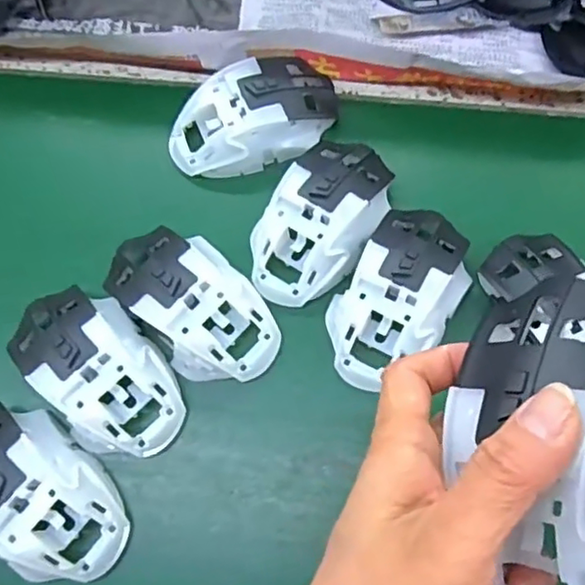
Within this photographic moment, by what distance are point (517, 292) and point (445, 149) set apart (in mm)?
150

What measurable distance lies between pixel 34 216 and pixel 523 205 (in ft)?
1.16

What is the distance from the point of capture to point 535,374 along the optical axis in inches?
7.41

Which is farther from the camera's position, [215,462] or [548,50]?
[548,50]

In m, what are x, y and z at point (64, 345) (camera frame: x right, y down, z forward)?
(-0.127, 0.029, 0.355)

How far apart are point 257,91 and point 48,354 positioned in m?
0.20

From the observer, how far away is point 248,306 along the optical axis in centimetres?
37.0

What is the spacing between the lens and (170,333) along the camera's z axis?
0.36 m

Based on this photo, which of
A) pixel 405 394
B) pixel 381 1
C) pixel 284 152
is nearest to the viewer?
pixel 405 394

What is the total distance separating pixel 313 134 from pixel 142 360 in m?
0.19

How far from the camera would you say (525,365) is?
0.19 meters

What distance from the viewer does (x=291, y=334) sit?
14.98 inches

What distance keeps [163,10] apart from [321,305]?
26.2 cm

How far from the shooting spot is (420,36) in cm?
44.8

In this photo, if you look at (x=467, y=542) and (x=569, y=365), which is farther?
(x=569, y=365)

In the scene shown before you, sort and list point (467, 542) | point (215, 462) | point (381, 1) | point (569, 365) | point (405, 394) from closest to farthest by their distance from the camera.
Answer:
point (467, 542)
point (569, 365)
point (405, 394)
point (215, 462)
point (381, 1)

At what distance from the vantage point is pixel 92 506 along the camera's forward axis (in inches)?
13.44

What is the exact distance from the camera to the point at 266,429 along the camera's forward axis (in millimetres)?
366

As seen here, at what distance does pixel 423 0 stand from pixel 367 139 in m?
0.12

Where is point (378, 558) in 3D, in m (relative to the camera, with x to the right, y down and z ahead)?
(0.023, 0.071, 0.164)

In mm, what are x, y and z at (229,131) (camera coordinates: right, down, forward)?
(-40, -104, 405)

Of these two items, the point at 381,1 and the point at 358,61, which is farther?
the point at 381,1

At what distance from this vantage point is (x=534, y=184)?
0.45 metres
